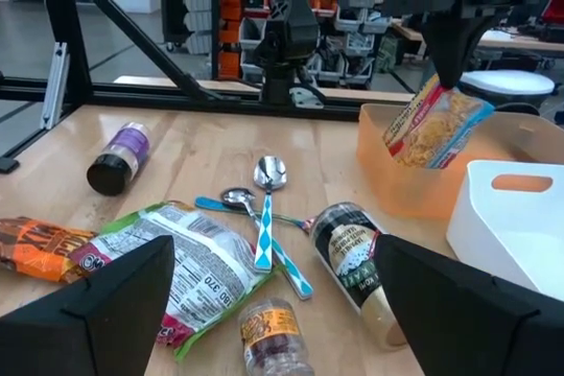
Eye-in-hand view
Test item: indicate whether the jar at pixel (275, 348) is located left or right of the gripper. Use a full sentence. Relative to the gripper, the jar at pixel (275, 348) is on the right.
How far back from the lens is the packet at pixel (425, 136) in metres? Use a full sentence. The depth of the packet at pixel (425, 136) is 0.376m.
lateral offset of the packet at pixel (425, 136) from the gripper fingers in metres? Use a full sentence. Centering the tool tip on the packet at pixel (425, 136) calls for a sideways translation of 0.195m right.
